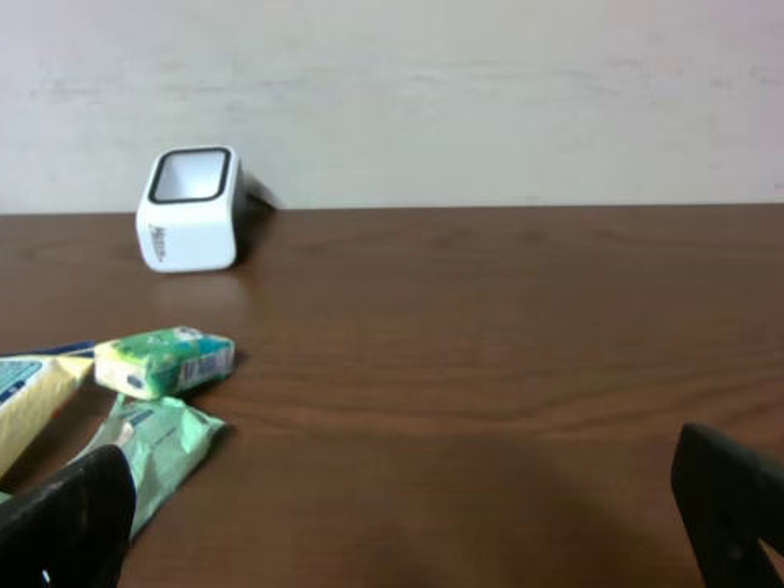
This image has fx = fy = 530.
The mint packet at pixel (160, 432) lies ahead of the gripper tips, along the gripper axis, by 16 centimetres.
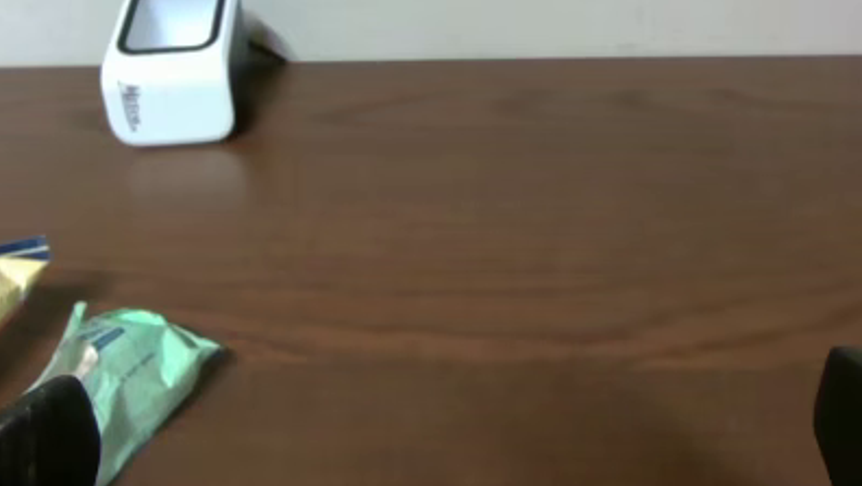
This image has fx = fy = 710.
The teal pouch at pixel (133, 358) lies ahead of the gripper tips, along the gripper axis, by 16 centimetres.
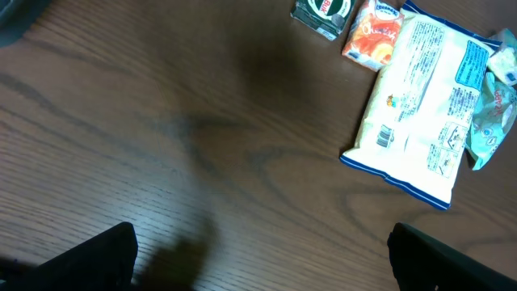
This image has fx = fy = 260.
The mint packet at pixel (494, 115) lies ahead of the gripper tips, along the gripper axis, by 25 centimetres.
